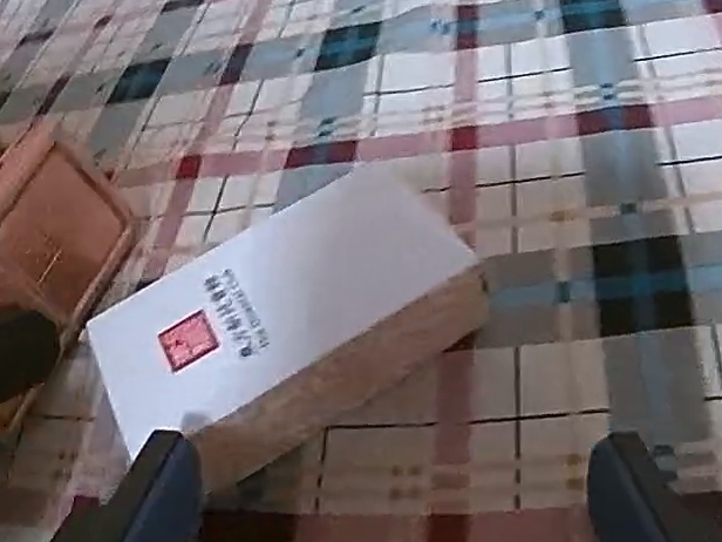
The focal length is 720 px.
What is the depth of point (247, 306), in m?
0.138
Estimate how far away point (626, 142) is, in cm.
17.7
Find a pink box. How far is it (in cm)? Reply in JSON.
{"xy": [46, 227], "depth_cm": 16.5}
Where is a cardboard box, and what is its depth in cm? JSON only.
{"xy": [294, 323], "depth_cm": 13.4}
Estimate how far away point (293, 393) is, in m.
0.131
